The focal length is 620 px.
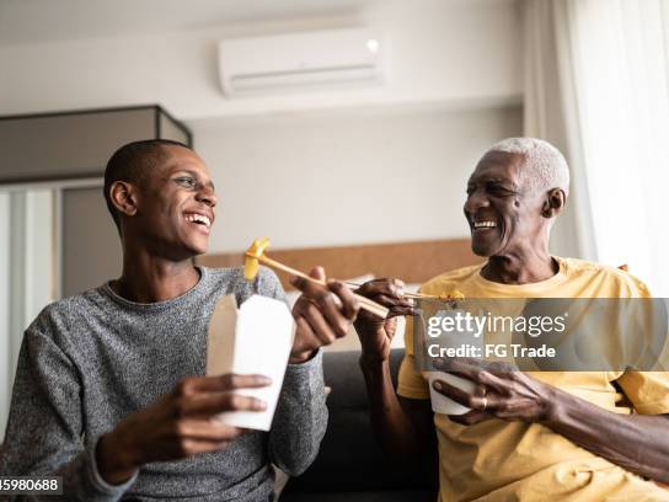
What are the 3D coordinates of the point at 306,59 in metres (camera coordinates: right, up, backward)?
(-0.17, 1.20, -3.93)

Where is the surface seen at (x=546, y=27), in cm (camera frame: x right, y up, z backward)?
(116, 122, -339)

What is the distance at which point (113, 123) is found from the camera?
3.90 metres

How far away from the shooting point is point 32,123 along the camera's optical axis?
3.99 metres

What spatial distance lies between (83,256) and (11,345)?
699 millimetres

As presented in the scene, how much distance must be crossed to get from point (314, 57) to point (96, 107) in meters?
1.53

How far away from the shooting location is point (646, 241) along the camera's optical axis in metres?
2.33

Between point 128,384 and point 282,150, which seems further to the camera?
point 282,150

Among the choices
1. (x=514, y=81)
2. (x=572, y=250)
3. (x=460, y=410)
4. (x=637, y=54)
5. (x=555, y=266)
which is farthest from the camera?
(x=514, y=81)

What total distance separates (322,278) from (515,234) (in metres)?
0.58

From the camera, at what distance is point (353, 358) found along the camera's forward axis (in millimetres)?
1570

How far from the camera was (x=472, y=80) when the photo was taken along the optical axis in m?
3.95

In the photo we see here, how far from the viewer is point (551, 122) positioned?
3.32 meters

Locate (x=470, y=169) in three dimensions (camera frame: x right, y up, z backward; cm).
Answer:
(90, 54, -412)

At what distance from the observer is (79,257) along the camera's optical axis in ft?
13.0

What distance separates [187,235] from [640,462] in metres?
1.00

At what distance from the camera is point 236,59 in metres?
3.98

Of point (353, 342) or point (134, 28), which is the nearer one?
point (353, 342)

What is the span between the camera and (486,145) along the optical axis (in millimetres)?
4123

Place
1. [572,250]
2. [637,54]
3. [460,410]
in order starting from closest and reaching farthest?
[460,410] → [637,54] → [572,250]

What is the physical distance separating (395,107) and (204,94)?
4.14 feet

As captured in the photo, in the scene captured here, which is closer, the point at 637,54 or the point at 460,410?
the point at 460,410

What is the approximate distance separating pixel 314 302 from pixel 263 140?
341 cm
